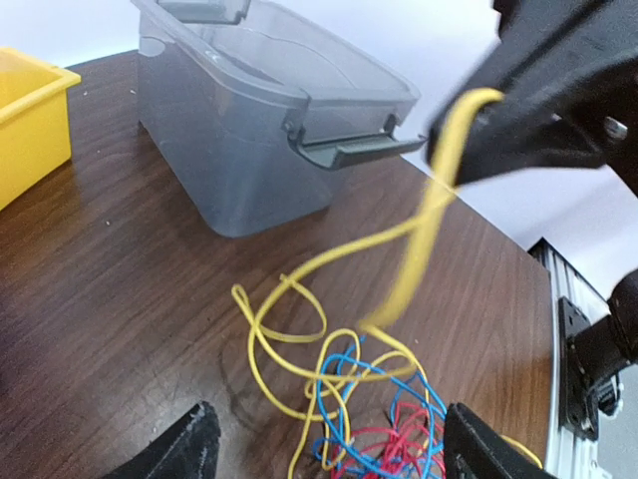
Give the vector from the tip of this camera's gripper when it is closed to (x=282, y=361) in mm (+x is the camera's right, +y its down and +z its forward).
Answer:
(-29, 16, 107)

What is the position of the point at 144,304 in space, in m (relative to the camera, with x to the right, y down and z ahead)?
(-0.114, 0.034, 0.186)

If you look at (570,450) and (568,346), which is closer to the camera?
(570,450)

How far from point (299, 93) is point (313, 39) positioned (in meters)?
0.195

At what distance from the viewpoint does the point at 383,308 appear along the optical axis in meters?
0.260

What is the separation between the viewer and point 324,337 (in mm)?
223

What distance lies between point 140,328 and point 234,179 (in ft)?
0.355

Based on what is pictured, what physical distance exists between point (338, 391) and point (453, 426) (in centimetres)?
12.3

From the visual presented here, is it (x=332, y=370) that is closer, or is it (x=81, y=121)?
(x=332, y=370)

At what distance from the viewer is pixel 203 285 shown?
212 mm

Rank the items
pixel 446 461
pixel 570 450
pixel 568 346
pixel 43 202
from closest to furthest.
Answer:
1. pixel 446 461
2. pixel 43 202
3. pixel 570 450
4. pixel 568 346

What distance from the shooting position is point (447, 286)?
30.6cm

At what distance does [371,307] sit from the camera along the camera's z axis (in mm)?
255

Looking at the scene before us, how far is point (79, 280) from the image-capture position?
17.5 centimetres

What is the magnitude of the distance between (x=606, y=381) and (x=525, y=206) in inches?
11.26

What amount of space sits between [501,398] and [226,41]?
0.449 meters

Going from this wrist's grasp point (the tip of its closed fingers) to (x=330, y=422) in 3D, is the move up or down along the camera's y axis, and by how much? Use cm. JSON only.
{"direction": "down", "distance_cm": 4.4}

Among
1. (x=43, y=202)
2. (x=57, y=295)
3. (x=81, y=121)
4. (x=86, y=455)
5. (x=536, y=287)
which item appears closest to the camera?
(x=86, y=455)

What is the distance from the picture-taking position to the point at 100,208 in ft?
0.701

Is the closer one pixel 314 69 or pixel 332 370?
pixel 332 370

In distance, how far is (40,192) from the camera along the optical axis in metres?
0.197

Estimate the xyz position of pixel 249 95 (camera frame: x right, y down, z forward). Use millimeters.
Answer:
(-36, -71, 141)

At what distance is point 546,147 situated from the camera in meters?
0.072

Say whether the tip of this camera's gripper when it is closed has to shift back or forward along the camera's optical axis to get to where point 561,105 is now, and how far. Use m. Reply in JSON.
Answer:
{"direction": "back", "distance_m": 0.042}

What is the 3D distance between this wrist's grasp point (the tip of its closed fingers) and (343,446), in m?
0.085

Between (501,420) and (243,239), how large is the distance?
25.7 centimetres

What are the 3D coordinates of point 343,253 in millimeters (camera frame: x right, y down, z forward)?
(13, 3, 282)
